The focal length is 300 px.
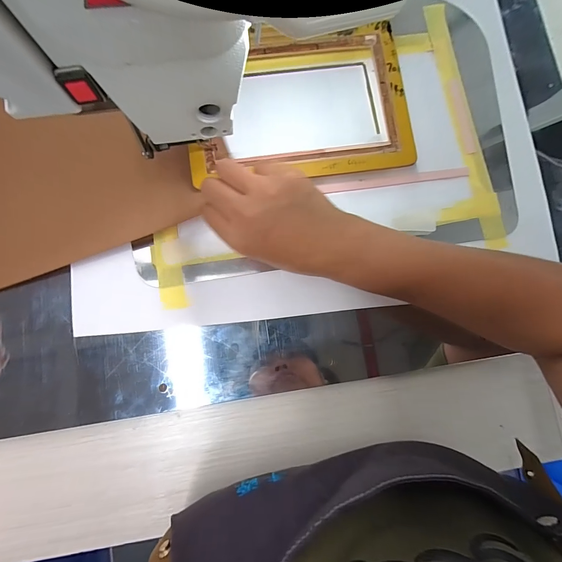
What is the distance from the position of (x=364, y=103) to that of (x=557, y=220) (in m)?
0.24

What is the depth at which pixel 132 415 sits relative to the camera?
286mm

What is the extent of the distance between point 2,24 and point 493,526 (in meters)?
0.36

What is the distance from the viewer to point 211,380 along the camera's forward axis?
291 millimetres

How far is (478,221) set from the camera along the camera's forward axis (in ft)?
1.06

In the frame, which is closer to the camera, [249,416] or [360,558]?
[360,558]

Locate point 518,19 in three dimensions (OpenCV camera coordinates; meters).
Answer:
(0.285, -0.314, 0.364)

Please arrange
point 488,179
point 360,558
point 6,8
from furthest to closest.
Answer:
point 488,179 > point 360,558 > point 6,8

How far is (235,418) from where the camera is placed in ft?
0.97

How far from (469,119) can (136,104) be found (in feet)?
1.13

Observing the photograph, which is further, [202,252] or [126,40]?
[202,252]

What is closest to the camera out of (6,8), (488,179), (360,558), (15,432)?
(6,8)

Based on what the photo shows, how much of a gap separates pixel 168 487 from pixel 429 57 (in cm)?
54.1

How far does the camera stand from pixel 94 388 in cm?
28.9

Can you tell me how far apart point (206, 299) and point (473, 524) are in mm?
256

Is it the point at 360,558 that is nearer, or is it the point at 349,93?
the point at 360,558

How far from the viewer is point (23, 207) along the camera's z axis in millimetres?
353

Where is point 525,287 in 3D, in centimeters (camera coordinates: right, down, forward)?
(19.0, 0.5, 23.6)

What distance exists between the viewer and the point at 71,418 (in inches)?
11.14

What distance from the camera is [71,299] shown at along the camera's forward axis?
0.968 feet

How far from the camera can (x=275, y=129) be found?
1.188ft

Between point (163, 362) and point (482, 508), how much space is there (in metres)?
0.26

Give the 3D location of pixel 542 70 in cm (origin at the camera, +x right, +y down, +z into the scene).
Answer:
(30.7, -24.6, 35.6)
